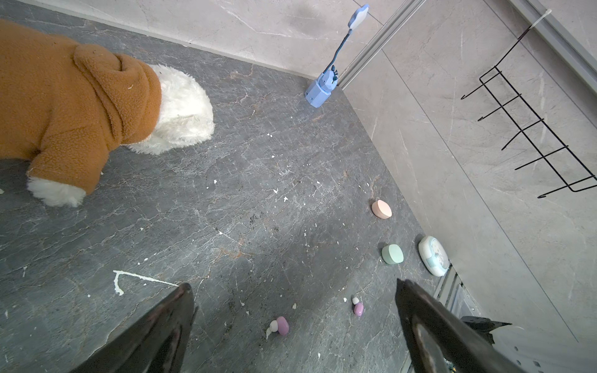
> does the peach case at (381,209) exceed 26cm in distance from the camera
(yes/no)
Yes
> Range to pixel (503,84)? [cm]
56.2cm
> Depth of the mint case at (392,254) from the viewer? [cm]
49.3cm
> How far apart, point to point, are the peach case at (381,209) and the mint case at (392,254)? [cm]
11.2cm
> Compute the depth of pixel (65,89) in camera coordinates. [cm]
18.8cm
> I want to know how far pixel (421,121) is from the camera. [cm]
71.5cm
